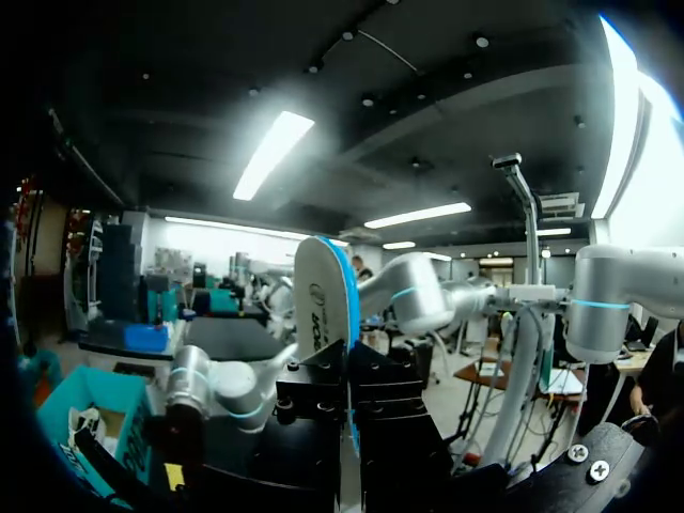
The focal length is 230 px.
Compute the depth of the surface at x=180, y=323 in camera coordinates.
Approximately 62in.
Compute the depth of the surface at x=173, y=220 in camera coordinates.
Approximately 157in.
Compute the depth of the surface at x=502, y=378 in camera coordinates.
Approximately 35in.
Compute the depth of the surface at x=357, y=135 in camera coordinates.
Approximately 91in.
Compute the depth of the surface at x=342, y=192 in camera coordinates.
Approximately 162in.
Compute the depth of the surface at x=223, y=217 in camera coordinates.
Approximately 167in.
